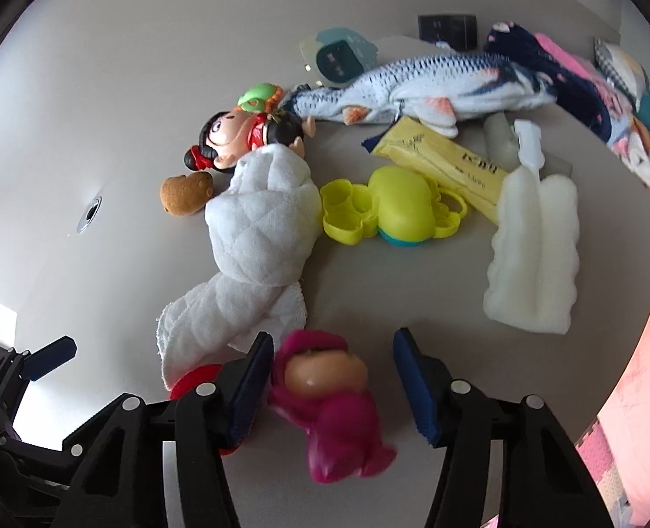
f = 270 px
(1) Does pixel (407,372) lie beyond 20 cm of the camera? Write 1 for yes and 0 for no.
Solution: 0
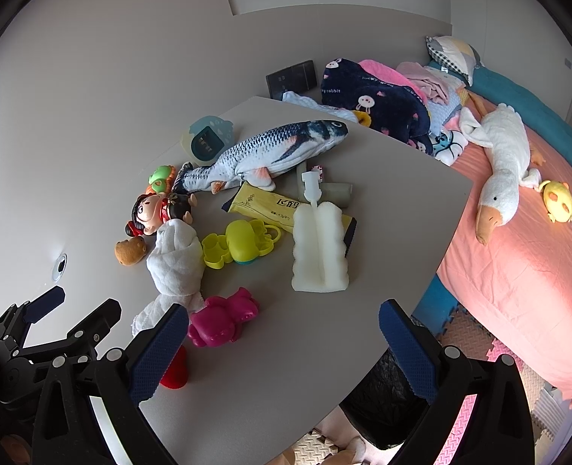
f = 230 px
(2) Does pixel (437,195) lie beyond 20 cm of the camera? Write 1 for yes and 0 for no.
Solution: 1
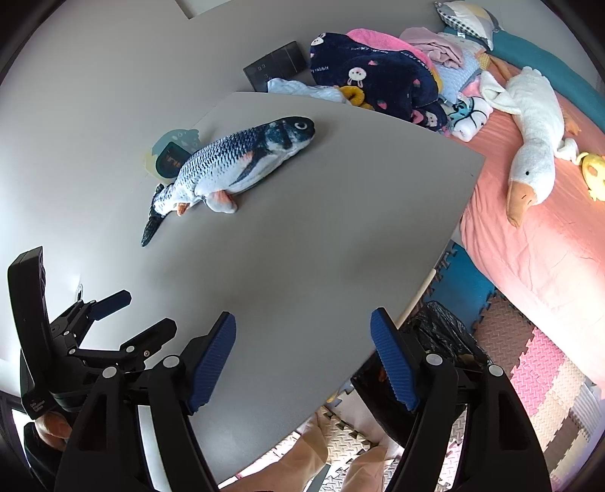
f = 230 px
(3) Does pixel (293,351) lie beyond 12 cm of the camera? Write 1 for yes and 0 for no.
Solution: 1
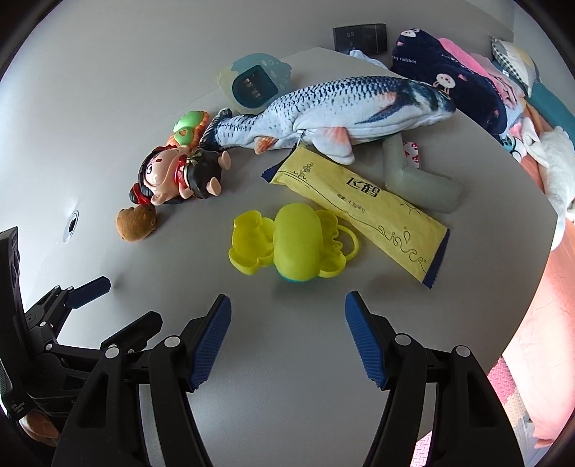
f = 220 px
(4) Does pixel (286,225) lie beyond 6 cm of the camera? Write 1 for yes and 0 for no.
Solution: 1
